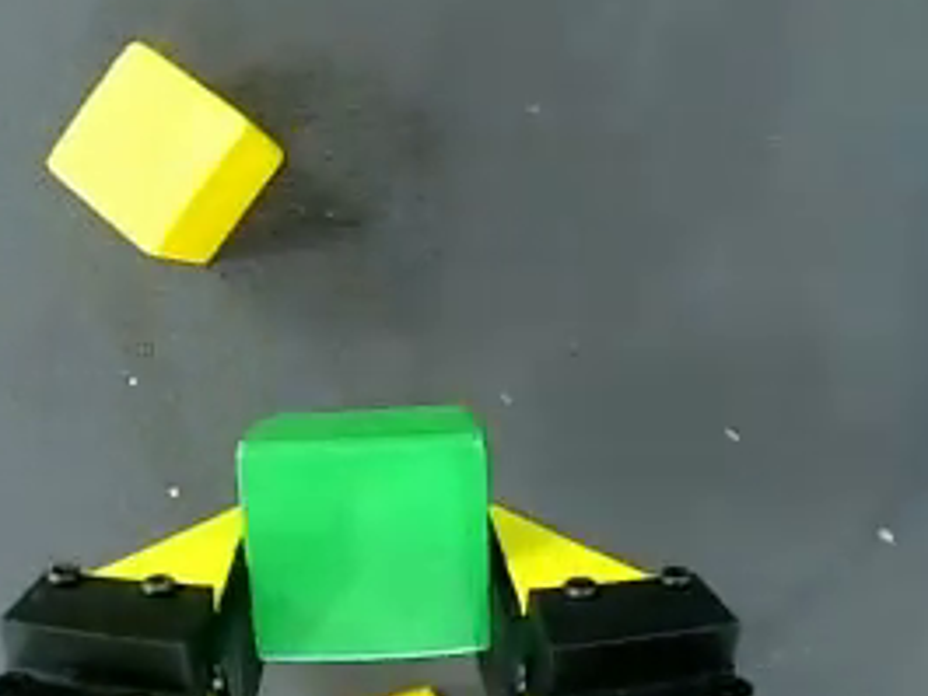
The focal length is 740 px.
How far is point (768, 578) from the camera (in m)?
0.14
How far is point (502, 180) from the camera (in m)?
0.15
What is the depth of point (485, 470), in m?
0.08
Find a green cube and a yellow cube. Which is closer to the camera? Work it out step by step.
Green cube: pixel (362, 501), depth ≈ 8.3 cm
Yellow cube: pixel (152, 152), depth ≈ 12.6 cm
Depths: 8.3 < 12.6
Answer: green cube
